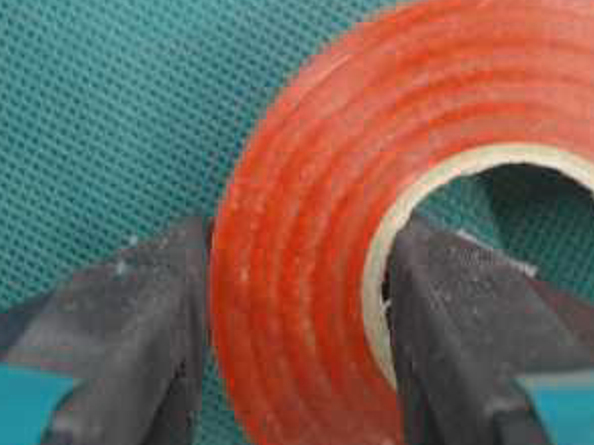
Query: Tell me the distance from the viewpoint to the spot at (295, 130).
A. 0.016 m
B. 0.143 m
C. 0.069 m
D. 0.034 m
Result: B
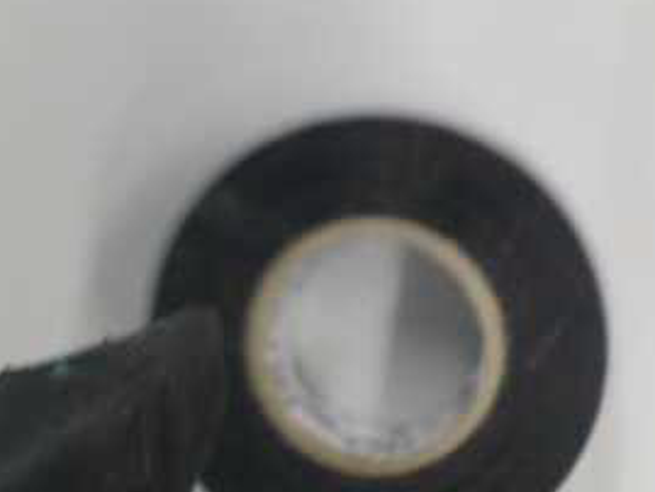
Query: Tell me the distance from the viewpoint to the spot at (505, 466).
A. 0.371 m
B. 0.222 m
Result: B
